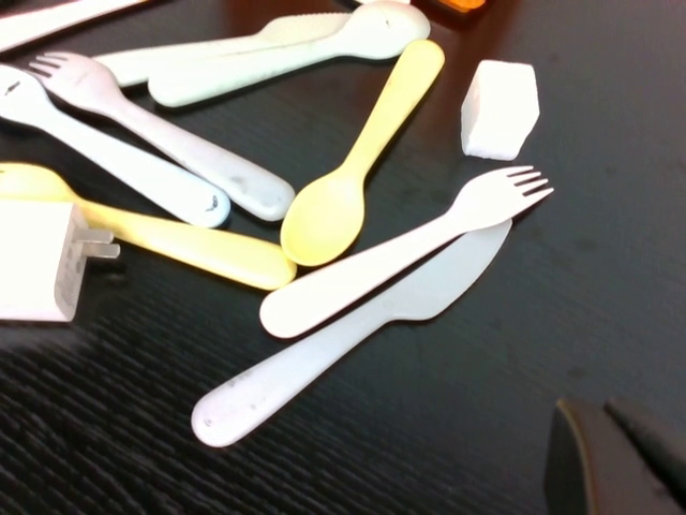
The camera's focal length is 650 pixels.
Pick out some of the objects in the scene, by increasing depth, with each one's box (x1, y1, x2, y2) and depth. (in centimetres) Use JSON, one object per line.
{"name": "white plastic knife", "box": [191, 221, 511, 447], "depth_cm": 25.4}
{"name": "white power adapter", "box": [0, 200, 120, 322], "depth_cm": 25.6}
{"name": "yellow plastic spoon", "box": [0, 162, 297, 291], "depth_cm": 28.3}
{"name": "yellow plastic spoon", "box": [281, 40, 445, 266], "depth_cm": 29.6}
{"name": "white block", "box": [461, 60, 539, 161], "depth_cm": 30.6}
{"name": "white plastic fork", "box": [259, 166, 553, 338], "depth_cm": 30.9}
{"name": "white plastic fork", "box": [0, 64, 230, 227], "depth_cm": 31.1}
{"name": "white plastic fork", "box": [29, 53, 295, 222], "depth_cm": 31.8}
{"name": "white plastic spoon", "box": [148, 1, 431, 107], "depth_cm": 35.0}

